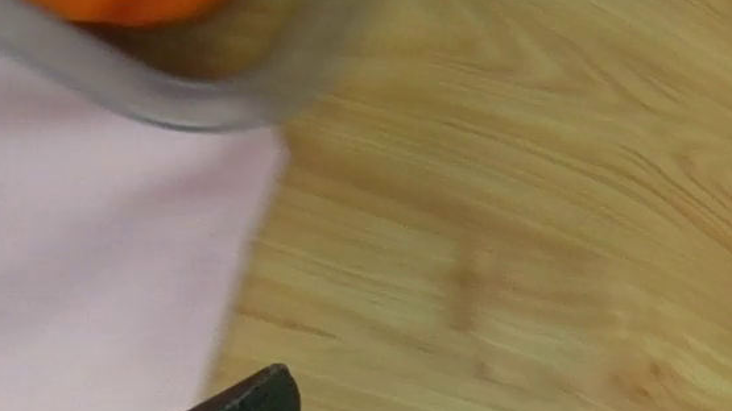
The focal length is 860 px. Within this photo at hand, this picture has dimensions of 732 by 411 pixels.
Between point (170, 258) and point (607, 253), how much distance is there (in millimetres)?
169

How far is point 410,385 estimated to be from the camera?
33.2 centimetres

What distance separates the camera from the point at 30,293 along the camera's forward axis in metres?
0.314

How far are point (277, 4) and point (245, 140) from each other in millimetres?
52

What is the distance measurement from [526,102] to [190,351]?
0.160 m

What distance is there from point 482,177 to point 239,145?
92 millimetres

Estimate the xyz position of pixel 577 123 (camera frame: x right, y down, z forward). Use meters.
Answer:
(0.088, -0.034, 0.350)

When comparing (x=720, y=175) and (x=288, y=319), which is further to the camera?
(x=720, y=175)

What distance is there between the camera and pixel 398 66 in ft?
1.117

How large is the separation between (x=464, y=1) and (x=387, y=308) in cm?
12.5

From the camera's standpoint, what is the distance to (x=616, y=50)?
0.355 meters

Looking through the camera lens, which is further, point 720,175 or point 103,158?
point 720,175

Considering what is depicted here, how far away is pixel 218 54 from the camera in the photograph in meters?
0.330

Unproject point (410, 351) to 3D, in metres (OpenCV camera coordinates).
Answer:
(0.018, 0.057, 0.333)

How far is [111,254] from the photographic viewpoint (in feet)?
1.047

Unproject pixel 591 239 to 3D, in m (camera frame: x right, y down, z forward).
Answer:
(0.094, 0.014, 0.347)

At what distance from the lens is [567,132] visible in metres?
0.349

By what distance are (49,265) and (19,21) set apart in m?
0.084

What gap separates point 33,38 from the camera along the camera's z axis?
27.3 cm

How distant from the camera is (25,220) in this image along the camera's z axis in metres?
0.316
